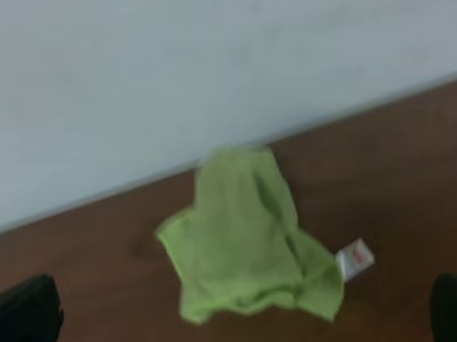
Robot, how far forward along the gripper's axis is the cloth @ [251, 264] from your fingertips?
approximately 184 mm
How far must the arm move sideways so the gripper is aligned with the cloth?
right by 9 mm
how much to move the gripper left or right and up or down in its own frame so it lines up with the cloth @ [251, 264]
right by 9 mm; down by 140 mm
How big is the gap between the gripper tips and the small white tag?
approximately 267 mm
